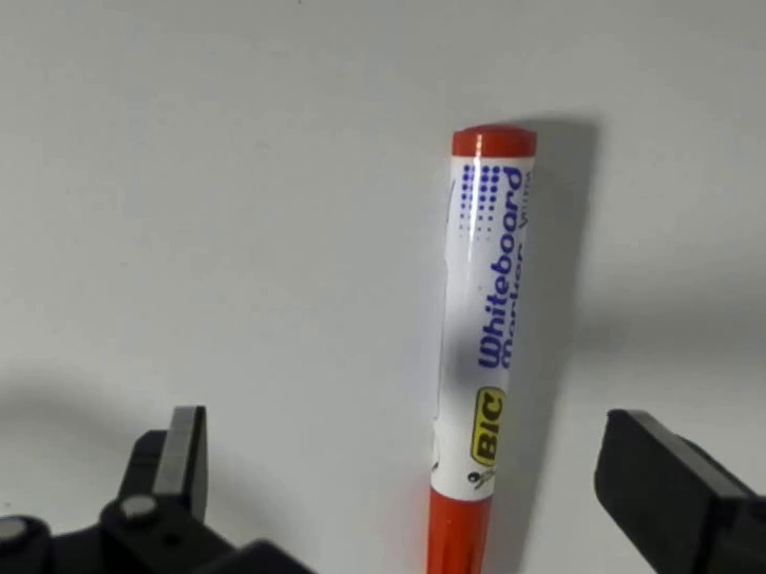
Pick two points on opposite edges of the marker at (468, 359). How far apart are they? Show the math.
True size ≈ 1.8 cm
Endpoints: (440, 357), (510, 364)
Size in the image = √((510 - 440)² + (364 - 357)²) = 70 px
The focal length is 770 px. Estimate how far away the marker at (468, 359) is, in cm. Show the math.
Depth = focal length · true size / size in the image = 770 · 1.8 / 70 = 19.8 cm
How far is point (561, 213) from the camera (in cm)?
20.6
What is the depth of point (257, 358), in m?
0.226
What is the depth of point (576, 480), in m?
0.230
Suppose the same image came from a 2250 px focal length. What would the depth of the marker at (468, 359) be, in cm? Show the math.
Depth = focal length · true size / size in the image = 2250 · 1.8 / 70 = 57.9 cm
